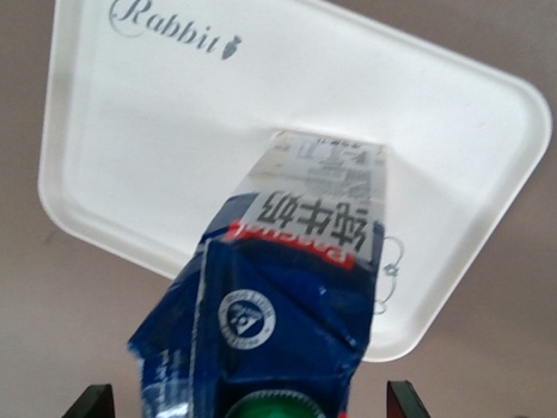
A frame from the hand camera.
How far is the point at 114,280 from me, looking through this camera?
Options: 0.388 m | 0.084 m | 0.181 m | 0.832 m

0.388 m

I'd like to know which is nearer the camera: the milk at 280,351 or the point at 518,356.
Options: the milk at 280,351 | the point at 518,356

the milk at 280,351

The point at 232,403 further away than the point at 240,141?
Options: No | Yes

No

Distance of the point at 161,97 from camera < 0.24 m?
Options: Yes | No

No

Give me the direct distance from the point at 518,356 to the milk at 280,351.
Options: 0.077 m | 0.273 m | 0.145 m | 0.041 m

0.273 m

Between the point at 520,313 and the point at 114,280, what's the distance?
Options: 0.315 m | 0.156 m | 0.637 m

0.315 m

